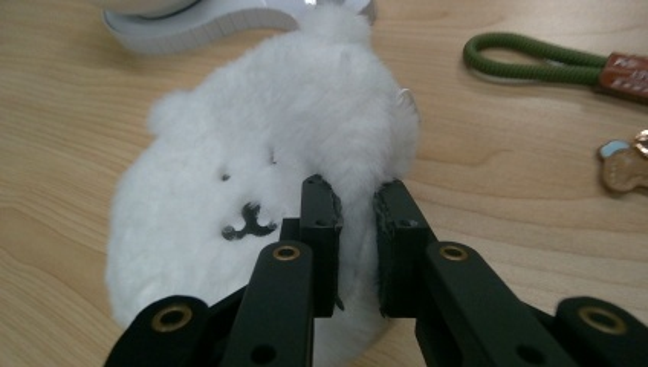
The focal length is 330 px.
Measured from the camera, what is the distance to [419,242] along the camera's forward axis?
0.243 feet

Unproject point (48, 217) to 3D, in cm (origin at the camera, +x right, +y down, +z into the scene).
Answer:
(-16.3, 2.1, 19.5)

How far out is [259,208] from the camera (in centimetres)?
11.7

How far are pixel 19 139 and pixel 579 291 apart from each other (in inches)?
13.53

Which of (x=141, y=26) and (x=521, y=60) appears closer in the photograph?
(x=521, y=60)

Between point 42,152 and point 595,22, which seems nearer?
point 595,22

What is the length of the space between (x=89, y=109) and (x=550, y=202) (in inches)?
11.45

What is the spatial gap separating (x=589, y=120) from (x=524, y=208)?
5.8 cm

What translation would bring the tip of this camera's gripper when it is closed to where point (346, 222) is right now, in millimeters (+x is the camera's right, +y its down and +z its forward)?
(-3, 4, -26)

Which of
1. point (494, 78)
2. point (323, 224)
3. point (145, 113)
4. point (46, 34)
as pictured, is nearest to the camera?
point (323, 224)

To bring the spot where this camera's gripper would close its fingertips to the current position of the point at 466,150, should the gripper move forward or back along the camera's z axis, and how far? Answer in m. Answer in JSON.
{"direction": "forward", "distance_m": 0.047}

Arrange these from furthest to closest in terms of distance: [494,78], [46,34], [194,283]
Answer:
[46,34] > [494,78] > [194,283]

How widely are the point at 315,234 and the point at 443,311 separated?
3.0cm

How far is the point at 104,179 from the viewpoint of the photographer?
7.90 inches

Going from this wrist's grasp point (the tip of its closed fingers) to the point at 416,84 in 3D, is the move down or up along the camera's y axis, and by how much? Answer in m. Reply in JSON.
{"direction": "up", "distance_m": 0.062}

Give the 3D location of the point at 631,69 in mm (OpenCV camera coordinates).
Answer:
(139, -51, 149)

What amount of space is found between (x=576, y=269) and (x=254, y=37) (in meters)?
0.233

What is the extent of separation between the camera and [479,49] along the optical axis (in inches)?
7.36

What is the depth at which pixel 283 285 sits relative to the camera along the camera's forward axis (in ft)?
0.199

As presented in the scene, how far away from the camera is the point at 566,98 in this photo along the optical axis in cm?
16.2

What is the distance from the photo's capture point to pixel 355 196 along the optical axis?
0.285 feet

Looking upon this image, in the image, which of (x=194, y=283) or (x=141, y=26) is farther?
(x=141, y=26)

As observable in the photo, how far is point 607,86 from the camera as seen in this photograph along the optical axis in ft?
0.497

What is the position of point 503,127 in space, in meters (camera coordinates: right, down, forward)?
(0.088, -0.027, 0.161)

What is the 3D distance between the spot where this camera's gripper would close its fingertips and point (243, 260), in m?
0.041

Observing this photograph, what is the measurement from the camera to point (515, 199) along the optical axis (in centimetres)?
14.3

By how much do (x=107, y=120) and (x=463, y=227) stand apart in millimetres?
236
